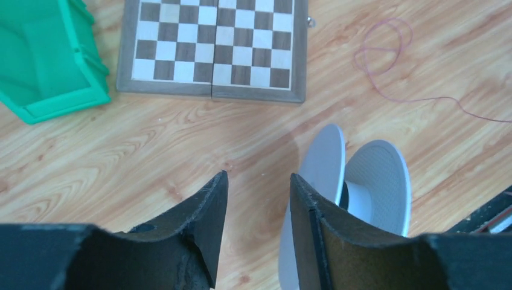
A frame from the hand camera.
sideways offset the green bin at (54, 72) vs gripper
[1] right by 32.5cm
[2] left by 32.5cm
[2]
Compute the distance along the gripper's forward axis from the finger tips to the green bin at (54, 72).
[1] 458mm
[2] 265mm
[2]
